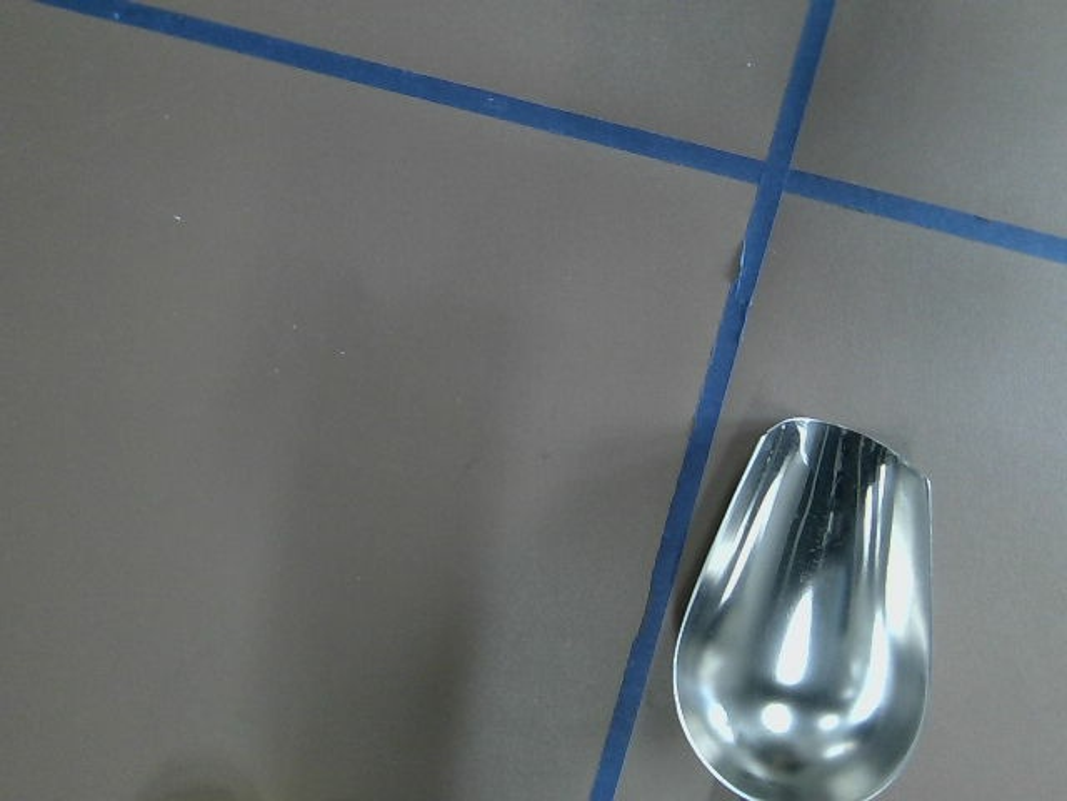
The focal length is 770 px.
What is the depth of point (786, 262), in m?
0.324
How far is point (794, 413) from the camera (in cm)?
32.6
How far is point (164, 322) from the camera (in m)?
0.332
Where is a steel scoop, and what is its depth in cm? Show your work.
Position in the image: (802, 651)
Opposite edges: (687, 609), (929, 609)
Size in pixels = 929 − 687 = 242 px
Real size ≈ 9.7 cm
Depth = focal length × real size ÷ size in pixels = 770 × 9.7 ÷ 242 = 30.9 cm
